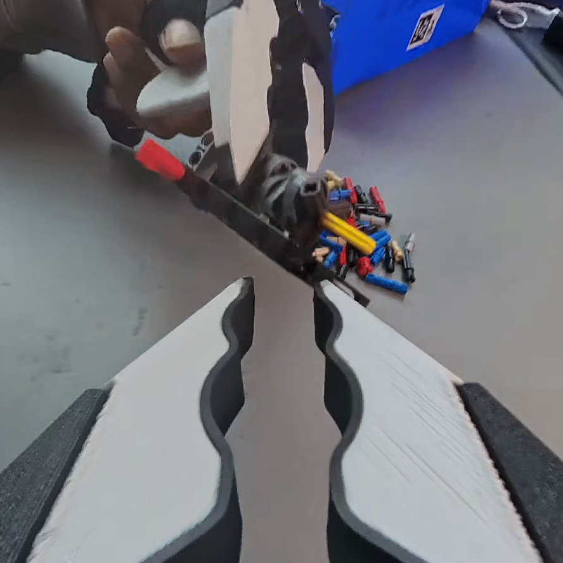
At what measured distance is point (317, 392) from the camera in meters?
0.23

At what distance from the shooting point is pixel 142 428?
0.08 metres

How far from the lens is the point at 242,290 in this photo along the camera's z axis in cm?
12.8

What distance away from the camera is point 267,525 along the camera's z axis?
185 millimetres

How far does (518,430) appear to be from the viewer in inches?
3.26

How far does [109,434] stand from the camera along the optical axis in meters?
0.08
